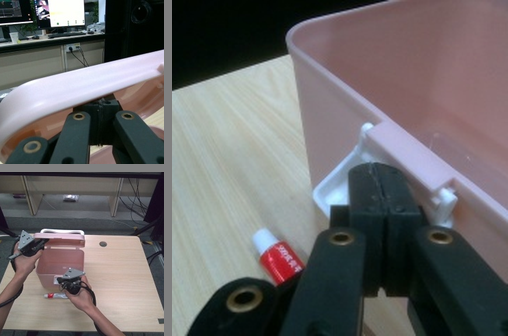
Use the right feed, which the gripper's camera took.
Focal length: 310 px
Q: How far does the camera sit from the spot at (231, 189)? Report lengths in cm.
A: About 25.0 cm
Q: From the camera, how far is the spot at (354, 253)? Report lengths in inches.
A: About 2.5 in
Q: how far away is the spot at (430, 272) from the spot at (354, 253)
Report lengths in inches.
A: About 0.6 in
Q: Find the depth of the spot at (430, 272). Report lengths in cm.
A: About 6.1 cm
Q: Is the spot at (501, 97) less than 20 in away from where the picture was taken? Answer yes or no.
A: Yes
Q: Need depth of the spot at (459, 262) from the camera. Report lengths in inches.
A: About 2.4 in
